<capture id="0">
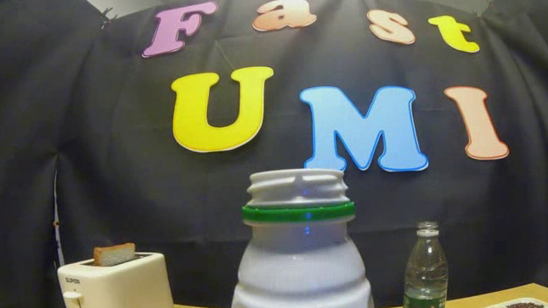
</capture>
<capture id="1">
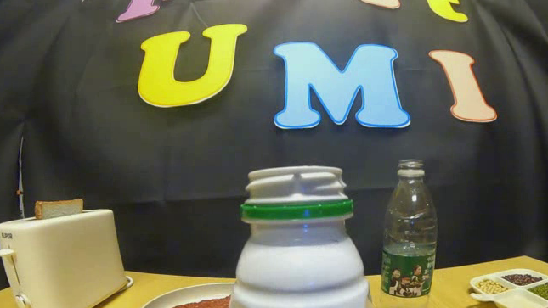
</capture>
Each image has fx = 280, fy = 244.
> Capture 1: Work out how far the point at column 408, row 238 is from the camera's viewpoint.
about 23.7 cm
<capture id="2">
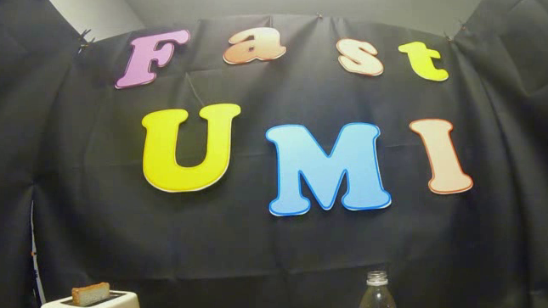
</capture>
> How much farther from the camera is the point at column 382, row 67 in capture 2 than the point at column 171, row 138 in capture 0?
21.0 cm
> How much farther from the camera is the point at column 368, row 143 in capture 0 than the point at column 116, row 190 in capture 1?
11.2 cm
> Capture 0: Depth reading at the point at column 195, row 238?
about 67.6 cm
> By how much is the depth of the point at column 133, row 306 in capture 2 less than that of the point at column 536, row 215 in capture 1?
16.0 cm
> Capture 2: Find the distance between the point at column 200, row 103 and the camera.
about 89.9 cm
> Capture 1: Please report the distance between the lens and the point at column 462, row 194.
about 61.9 cm
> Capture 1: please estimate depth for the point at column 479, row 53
about 73.7 cm
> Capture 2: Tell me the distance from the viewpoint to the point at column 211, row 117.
about 86.8 cm
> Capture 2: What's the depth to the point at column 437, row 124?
about 86.5 cm
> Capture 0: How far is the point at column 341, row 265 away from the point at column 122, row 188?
about 80.3 cm
